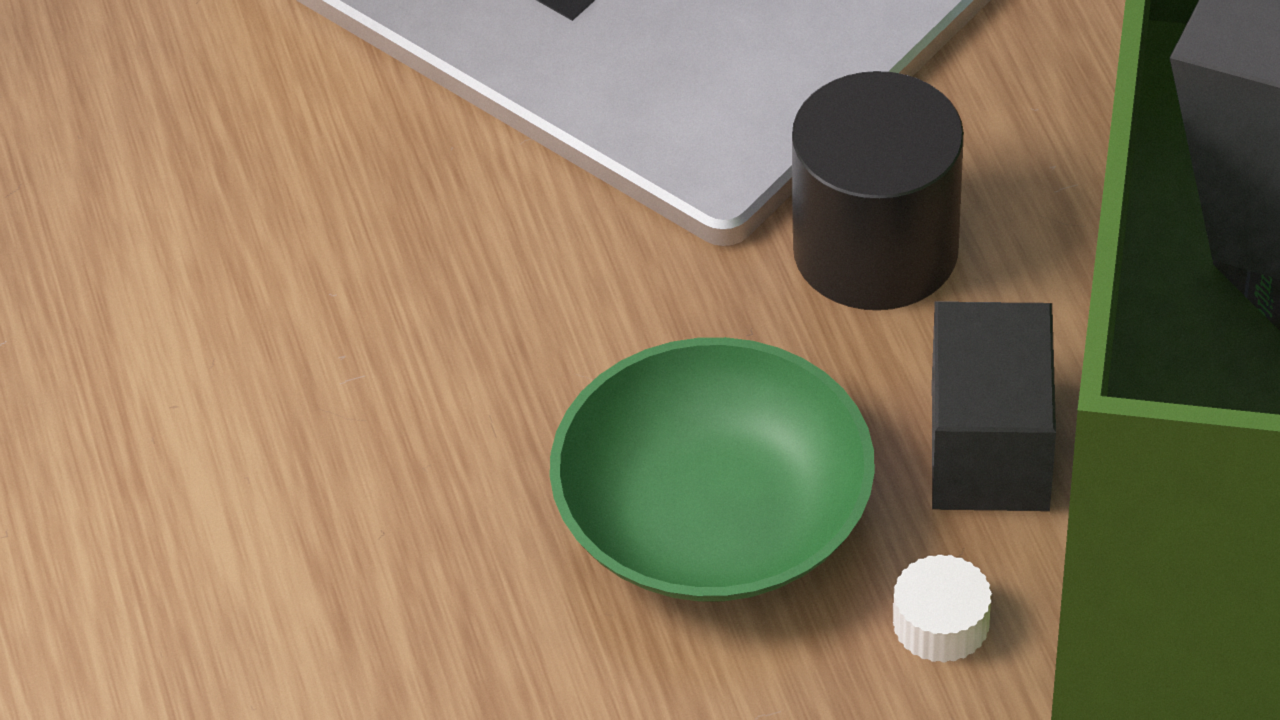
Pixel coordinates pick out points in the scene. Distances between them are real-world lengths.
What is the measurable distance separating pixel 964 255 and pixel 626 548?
15.4cm

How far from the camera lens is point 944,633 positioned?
106.3 cm

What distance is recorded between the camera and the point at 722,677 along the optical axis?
1073mm

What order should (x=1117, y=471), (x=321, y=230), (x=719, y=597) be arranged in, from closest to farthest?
(x=1117, y=471), (x=719, y=597), (x=321, y=230)

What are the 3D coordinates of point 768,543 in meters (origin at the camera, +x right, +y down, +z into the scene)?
(0.037, 0.053, 1.097)

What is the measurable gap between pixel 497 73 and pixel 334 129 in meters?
0.055

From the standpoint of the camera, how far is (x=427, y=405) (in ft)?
3.737

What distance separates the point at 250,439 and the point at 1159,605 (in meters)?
0.301

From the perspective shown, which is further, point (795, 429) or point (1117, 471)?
point (795, 429)

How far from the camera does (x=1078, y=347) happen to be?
3.752ft

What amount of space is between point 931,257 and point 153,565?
251mm

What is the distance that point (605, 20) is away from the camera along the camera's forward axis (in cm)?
122.1

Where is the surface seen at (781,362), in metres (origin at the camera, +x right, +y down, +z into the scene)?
(0.042, 0.001, 1.115)

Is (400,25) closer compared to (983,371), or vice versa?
(983,371)

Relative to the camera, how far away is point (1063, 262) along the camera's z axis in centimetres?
116.5

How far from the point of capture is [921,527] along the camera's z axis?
1104 millimetres

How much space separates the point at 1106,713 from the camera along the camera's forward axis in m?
1.012
